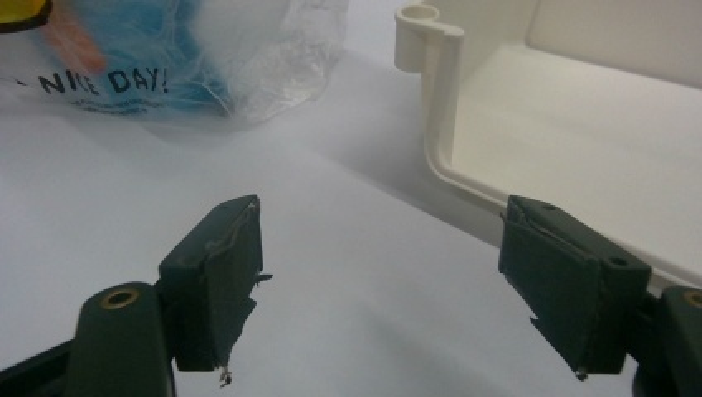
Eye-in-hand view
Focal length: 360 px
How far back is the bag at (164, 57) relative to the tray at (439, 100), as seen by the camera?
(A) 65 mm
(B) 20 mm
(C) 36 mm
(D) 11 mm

A

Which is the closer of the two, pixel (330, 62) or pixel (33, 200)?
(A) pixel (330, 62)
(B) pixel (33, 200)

B

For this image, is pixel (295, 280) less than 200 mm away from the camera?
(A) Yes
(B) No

A

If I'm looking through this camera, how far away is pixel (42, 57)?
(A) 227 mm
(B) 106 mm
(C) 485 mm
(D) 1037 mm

A

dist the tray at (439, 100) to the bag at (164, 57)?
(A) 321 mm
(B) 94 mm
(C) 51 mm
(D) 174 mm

D

